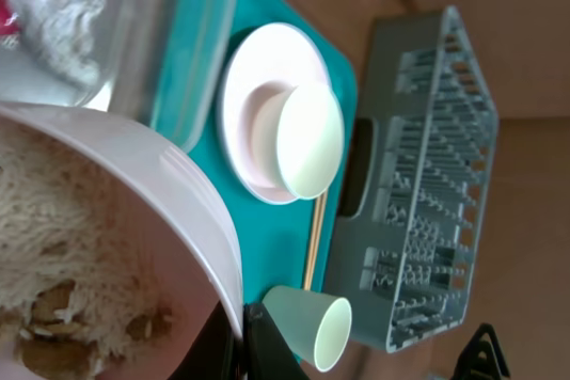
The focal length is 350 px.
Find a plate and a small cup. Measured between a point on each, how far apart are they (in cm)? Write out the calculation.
Plate: pixel (276, 62), depth ≈ 36.7 cm
Small cup: pixel (298, 127), depth ≈ 34.1 cm
Difference in the image plane ≈ 7.6 cm
Depth difference = 36.7 − 34.1 = 2.6 cm
Straight-line distance = √(difference in the image plane² + depth difference²) = √(7.6² + 2.6²) = 8.0 cm
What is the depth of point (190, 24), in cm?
28.1
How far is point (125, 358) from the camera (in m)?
0.135
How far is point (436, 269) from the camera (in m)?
0.810
